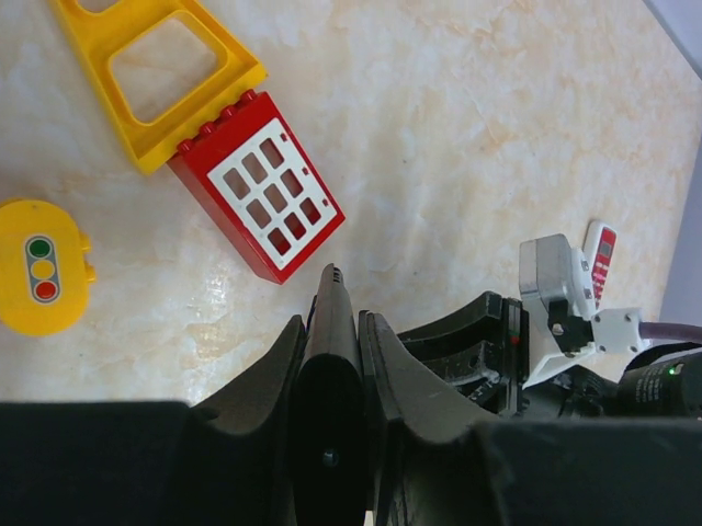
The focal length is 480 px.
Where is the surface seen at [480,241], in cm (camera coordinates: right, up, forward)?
(12.6, 2.1, 46.4)

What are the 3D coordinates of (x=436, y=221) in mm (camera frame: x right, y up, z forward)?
(74, 36, 420)

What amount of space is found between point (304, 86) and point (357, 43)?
0.185 feet

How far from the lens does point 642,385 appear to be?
0.851 feet

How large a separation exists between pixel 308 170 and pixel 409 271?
15.4 centimetres

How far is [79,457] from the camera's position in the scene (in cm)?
3.9

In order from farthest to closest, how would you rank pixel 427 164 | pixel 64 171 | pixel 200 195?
pixel 427 164 > pixel 200 195 > pixel 64 171

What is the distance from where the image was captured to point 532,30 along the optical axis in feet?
1.522

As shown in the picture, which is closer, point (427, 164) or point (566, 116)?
point (427, 164)

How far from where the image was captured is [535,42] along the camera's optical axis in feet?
1.543

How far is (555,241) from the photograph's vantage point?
248 millimetres

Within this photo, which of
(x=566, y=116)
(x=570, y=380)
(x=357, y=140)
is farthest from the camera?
(x=566, y=116)

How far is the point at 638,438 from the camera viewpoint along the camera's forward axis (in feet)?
0.136

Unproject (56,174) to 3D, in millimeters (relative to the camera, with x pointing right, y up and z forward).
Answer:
(-150, 45, 237)

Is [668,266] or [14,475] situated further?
[668,266]

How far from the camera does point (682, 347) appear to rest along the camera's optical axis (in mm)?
273

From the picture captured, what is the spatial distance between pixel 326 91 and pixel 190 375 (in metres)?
0.211

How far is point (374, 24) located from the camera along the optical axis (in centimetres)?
34.6

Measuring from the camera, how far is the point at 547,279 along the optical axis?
0.777 ft

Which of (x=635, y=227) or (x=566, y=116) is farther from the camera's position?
(x=635, y=227)

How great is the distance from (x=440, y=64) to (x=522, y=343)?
24.4 centimetres

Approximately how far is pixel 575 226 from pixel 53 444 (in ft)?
2.014

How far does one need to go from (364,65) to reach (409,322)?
0.702 feet
